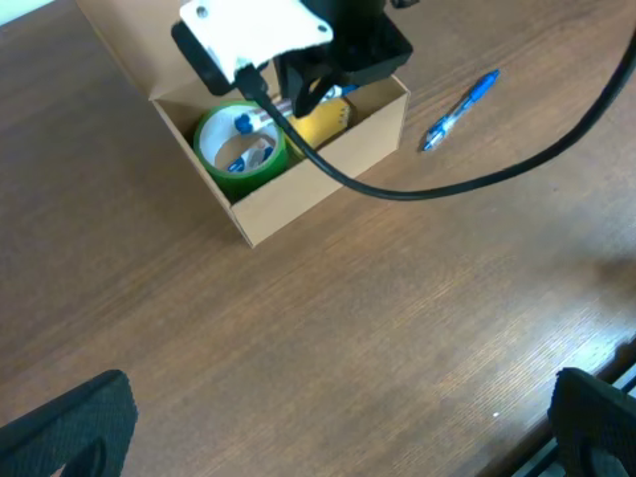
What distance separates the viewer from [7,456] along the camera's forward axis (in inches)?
2.52

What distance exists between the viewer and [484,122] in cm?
47.8

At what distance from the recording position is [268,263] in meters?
0.44

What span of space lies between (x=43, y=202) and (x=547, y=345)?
539 mm

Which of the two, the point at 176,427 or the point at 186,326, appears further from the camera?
the point at 186,326

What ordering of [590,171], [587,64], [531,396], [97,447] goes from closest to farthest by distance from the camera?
[97,447] < [531,396] < [590,171] < [587,64]

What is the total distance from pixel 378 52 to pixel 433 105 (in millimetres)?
245

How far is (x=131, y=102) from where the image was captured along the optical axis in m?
0.52

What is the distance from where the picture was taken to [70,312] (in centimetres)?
43.6

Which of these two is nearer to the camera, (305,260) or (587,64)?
(305,260)

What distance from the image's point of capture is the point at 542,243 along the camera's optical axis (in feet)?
1.41

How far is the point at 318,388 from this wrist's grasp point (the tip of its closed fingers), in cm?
32.0

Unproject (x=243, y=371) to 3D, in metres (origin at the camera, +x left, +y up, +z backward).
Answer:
(0.069, -0.124, -0.406)

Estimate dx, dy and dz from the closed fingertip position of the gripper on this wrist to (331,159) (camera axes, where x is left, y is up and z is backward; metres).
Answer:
(-0.008, 0.105, -0.294)

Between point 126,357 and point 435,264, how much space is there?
311 millimetres

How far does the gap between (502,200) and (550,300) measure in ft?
0.37

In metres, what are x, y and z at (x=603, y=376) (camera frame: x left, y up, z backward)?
(-0.269, -0.130, -0.383)

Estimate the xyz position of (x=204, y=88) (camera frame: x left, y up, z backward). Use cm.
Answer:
(10.7, 14.3, -41.7)

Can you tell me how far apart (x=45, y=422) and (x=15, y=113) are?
1.868 feet

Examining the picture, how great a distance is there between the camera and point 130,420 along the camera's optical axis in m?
0.10

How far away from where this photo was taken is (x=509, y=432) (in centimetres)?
37.4

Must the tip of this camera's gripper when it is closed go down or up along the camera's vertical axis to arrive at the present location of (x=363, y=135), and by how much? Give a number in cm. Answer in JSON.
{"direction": "up", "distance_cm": 12.7}

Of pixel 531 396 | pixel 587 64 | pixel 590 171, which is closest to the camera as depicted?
pixel 531 396

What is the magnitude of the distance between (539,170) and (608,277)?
132 mm

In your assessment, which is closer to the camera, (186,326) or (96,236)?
(186,326)

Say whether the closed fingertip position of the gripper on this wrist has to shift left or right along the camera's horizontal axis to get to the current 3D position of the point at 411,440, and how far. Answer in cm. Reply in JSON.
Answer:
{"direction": "right", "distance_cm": 7.8}

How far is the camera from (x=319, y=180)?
41.4 centimetres
